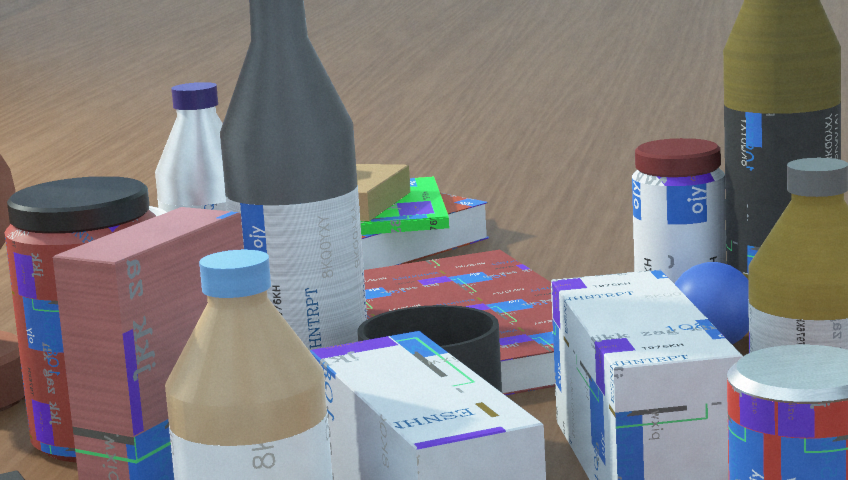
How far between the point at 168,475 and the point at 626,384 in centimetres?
22.8

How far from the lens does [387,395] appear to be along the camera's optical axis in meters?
0.848

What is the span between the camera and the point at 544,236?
4.832 feet

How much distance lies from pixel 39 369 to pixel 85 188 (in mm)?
108

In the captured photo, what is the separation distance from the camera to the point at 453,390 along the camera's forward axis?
2.785 ft

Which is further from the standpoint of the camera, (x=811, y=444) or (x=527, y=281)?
(x=527, y=281)

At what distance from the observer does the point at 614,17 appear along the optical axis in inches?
103.63

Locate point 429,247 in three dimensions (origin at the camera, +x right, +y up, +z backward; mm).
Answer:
(4, -6, -1435)

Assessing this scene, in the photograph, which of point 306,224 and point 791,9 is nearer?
point 306,224

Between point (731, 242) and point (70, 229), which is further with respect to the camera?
point (731, 242)

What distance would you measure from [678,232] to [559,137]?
2.115ft

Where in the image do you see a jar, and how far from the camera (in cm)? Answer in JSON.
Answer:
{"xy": [678, 205], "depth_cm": 120.3}

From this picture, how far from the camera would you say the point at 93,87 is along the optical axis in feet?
7.578

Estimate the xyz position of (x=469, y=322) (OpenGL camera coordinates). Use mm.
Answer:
(26, -47, -1020)

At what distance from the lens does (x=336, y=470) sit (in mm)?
906

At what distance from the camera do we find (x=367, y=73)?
2.289 meters

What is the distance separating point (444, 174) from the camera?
67.40 inches

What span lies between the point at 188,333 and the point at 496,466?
16.3 cm
